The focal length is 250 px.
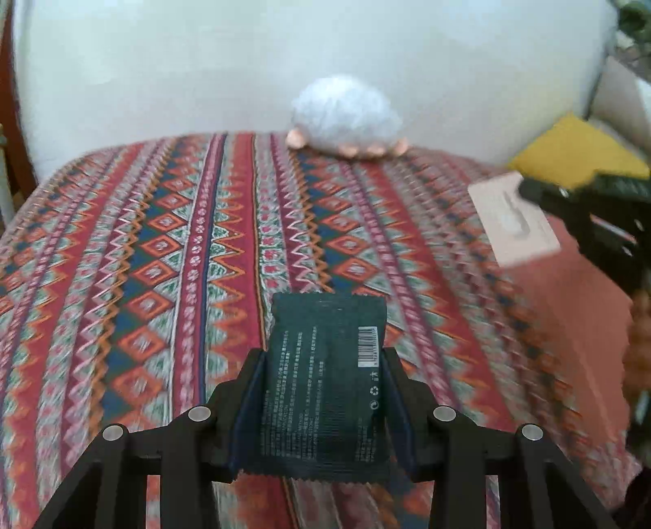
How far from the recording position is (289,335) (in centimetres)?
10.5

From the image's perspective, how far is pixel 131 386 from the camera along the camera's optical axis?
0.138 metres

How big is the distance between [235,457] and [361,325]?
7.3cm

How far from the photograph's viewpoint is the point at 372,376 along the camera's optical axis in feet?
0.311

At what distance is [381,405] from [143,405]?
17.1cm

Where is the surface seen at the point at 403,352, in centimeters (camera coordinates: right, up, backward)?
(6.9, -7.1, -20.6)

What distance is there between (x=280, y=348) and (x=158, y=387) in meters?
0.129

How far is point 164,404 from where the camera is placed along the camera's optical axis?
13.8 centimetres

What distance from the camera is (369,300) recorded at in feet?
0.373

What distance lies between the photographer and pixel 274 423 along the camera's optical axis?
0.280ft

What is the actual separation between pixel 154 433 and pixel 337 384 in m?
0.070

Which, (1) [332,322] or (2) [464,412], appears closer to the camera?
(1) [332,322]

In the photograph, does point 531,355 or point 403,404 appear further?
point 531,355

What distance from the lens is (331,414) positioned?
0.285ft

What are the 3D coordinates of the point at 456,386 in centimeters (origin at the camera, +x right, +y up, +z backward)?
(11.9, -10.3, -18.8)

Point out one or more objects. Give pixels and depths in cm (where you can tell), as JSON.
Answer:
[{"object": "beige card", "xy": [513, 217]}, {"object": "barcoded dark sachet", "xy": [325, 378], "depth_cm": 9.4}]

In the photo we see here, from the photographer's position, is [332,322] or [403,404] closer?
[403,404]

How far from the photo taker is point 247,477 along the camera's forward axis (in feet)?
0.383
